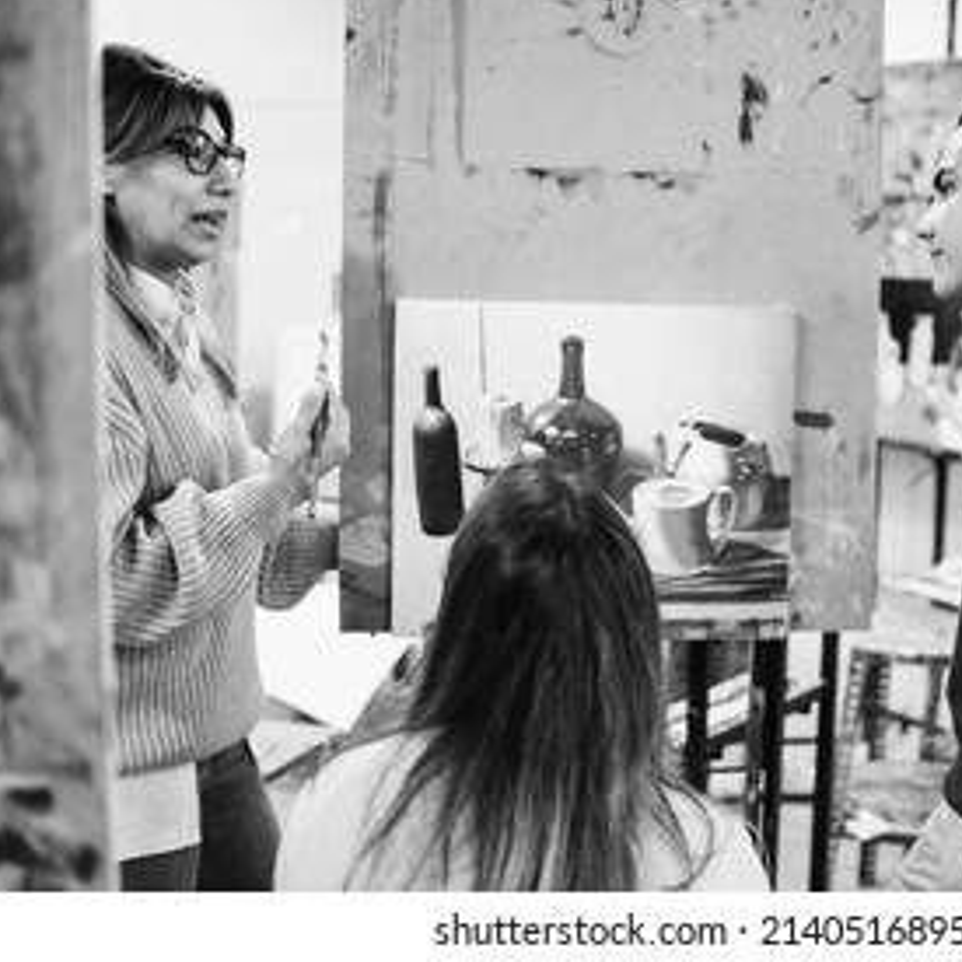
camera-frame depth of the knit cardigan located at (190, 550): 3.20 meters.
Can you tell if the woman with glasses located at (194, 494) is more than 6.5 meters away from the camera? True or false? False.
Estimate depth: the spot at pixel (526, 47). 3.54 meters.
